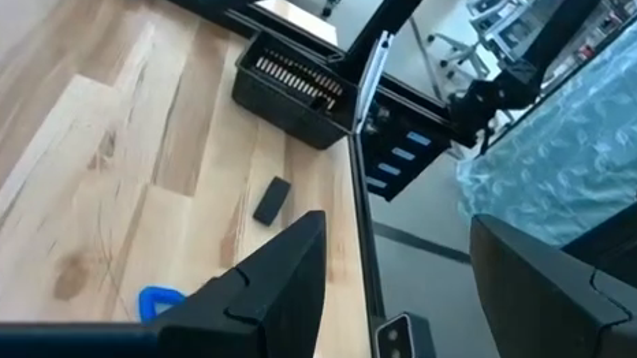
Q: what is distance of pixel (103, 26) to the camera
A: 19.6 in or so.
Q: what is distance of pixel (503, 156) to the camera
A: 87.9 in or so.
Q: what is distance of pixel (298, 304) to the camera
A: 3.1 in or so.
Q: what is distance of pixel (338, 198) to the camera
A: 20.5 in or so.
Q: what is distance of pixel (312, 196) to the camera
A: 19.8 in or so.
